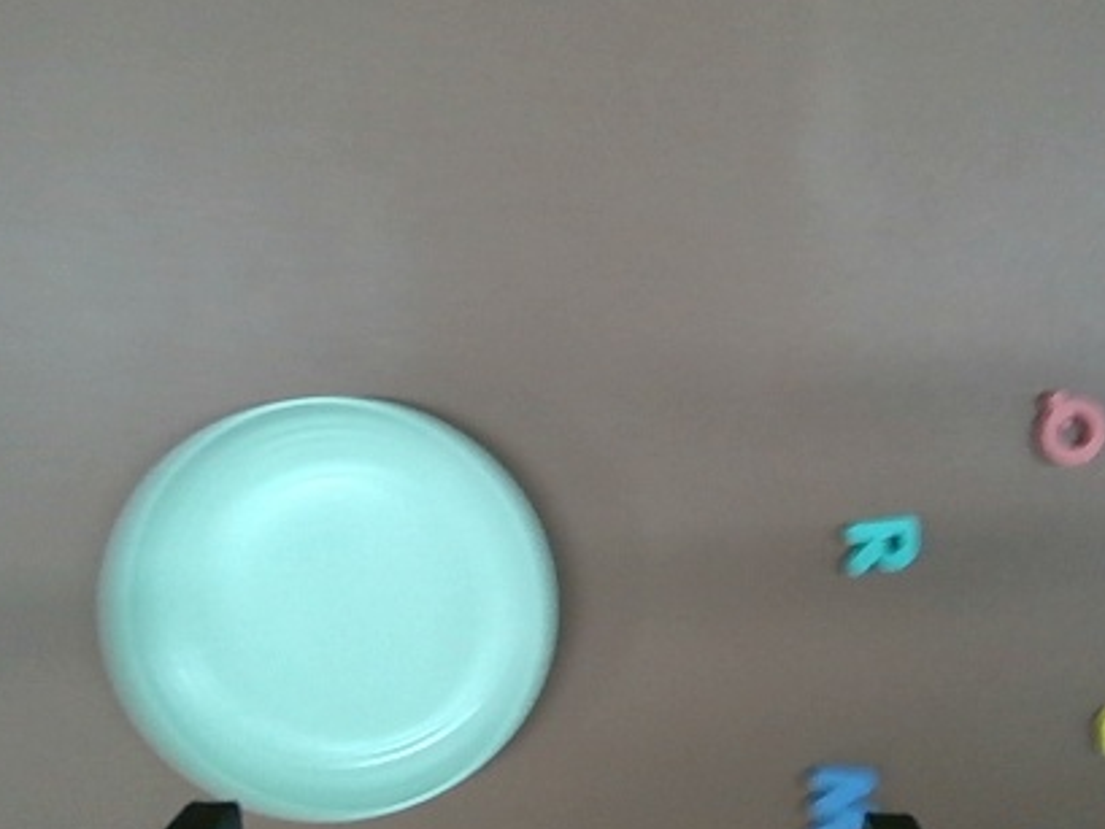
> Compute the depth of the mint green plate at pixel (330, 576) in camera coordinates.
Its depth is about 499 mm.
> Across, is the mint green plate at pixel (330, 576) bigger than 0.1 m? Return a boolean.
True
